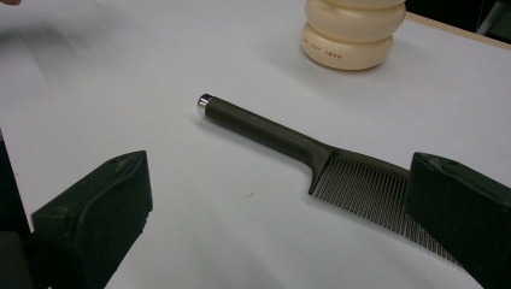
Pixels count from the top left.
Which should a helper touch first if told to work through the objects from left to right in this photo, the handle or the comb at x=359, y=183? the handle
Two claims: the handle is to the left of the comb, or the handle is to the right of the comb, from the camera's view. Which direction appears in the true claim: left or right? left
